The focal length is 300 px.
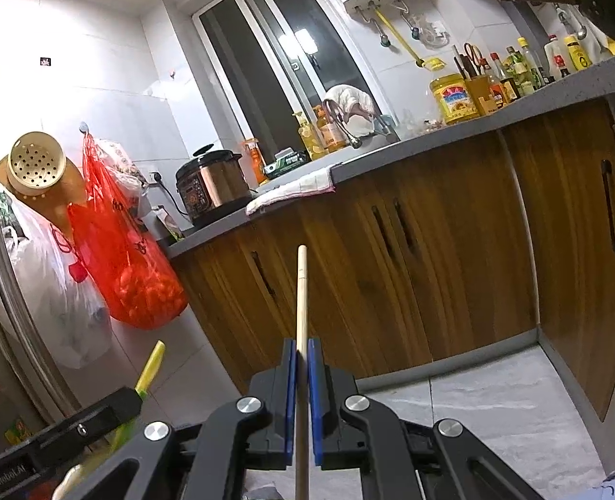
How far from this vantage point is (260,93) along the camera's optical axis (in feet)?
4.895

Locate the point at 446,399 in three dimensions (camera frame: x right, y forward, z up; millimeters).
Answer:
(465, 800, -480)

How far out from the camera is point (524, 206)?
2.216 feet

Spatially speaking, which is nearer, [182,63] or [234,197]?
[234,197]

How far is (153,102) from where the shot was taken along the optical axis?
122.8 centimetres

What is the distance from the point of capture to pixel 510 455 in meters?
0.485

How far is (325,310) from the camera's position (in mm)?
935

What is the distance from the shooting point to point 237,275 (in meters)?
0.980

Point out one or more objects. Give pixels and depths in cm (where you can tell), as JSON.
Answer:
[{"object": "wooden chopstick", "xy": [301, 291]}, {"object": "yellow utensil", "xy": [150, 367]}, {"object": "red bag", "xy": [129, 254], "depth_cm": 75.5}]

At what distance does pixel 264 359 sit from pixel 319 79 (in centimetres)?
140.5

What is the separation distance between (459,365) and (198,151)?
127.8 cm

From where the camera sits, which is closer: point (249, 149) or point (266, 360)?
point (266, 360)

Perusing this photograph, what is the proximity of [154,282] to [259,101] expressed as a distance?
1.195 m

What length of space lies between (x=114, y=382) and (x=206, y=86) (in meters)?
1.479

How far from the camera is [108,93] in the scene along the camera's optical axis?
948 millimetres

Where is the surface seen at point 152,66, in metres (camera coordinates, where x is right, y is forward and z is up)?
(-0.856, 1.265, 1.062)

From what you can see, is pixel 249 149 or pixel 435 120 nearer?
pixel 435 120

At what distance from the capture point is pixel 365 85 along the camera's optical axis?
1.370 metres
